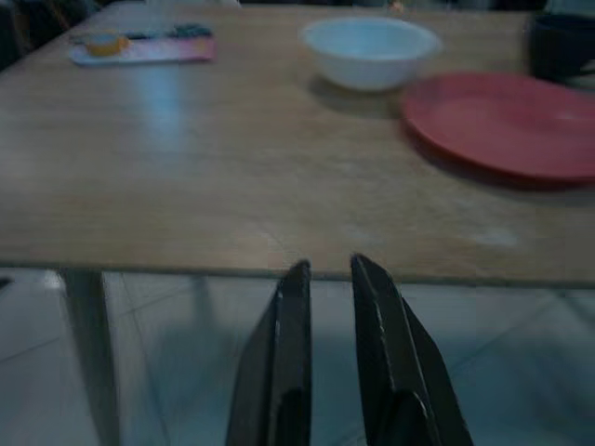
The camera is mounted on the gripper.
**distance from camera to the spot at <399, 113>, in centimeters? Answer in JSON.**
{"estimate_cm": 38.9}

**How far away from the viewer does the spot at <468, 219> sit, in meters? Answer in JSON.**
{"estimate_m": 0.271}

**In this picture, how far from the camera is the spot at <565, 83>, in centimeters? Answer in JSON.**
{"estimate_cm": 43.8}

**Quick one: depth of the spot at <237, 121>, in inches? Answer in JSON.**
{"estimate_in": 14.9}

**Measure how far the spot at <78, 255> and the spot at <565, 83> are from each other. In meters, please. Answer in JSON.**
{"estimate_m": 0.522}

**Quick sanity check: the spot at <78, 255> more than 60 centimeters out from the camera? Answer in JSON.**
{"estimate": false}

